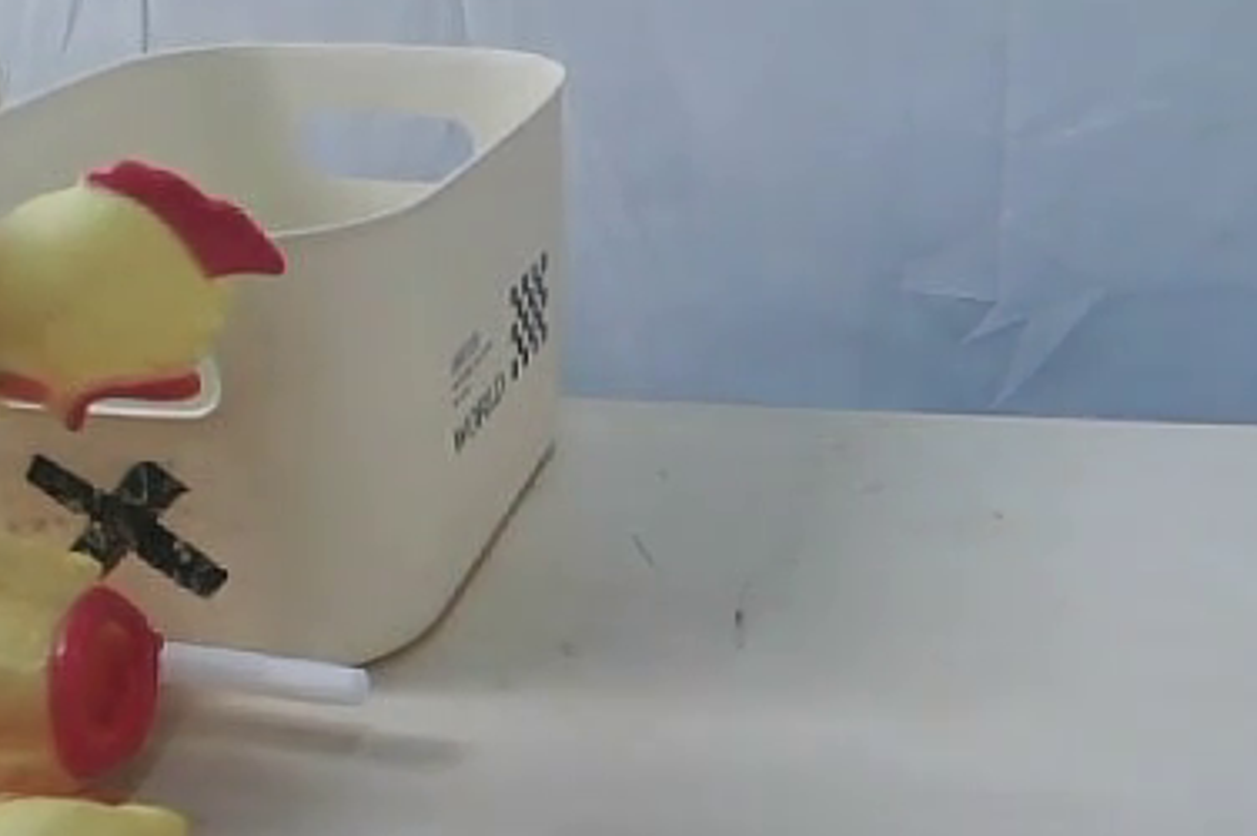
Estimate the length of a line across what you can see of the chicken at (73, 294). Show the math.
Actual size ≈ 5.2 cm
Endpoints: (11, 212), (152, 398)
Size in the image = √((152 − 11)² + (398 − 212)²) = 233 px
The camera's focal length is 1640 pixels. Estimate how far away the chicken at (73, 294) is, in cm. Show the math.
Depth = focal length × actual size ÷ size in the image = 1640 × 5.2 ÷ 233 = 36.6 cm
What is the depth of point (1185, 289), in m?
0.76
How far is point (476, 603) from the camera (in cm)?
55.4
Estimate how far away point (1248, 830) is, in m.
0.44
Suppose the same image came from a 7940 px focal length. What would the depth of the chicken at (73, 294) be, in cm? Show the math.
Depth = focal length × actual size ÷ size in the image = 7940 × 5.2 ÷ 233 = 177.2 cm
